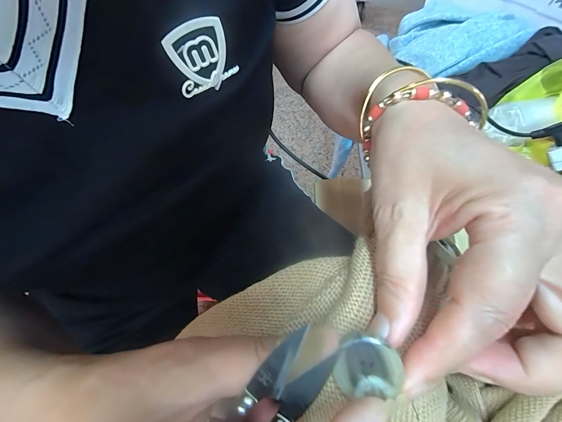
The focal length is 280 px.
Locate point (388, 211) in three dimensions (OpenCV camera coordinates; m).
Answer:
(0.046, 0.000, 0.119)

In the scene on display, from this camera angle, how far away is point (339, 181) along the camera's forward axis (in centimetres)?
37.1

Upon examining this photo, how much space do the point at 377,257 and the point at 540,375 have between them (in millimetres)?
63

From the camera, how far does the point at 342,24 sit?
245mm

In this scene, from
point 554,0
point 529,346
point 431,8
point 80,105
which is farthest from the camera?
point 554,0

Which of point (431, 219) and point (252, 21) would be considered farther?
point (252, 21)

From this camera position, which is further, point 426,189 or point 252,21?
point 252,21

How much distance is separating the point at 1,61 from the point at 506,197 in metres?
0.197

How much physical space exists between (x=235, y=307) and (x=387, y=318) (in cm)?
9.4

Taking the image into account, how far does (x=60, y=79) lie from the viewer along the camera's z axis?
13.2 centimetres

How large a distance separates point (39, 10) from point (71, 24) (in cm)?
1.2

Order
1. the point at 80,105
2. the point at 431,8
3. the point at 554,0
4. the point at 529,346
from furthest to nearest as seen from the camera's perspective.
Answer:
the point at 554,0
the point at 431,8
the point at 80,105
the point at 529,346

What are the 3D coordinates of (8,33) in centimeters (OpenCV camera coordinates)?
(-10.5, -6.9, 10.7)

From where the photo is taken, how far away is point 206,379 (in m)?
0.102

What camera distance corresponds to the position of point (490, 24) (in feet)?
1.789

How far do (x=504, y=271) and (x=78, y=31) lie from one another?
193mm

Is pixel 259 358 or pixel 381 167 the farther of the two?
pixel 381 167

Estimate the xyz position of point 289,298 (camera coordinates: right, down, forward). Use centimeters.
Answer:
(0.4, 4.8, 15.1)

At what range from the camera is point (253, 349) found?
10.7cm

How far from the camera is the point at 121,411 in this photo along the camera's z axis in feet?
0.317

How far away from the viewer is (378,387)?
108 millimetres

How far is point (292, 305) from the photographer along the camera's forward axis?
149 mm

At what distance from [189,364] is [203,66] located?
0.501ft
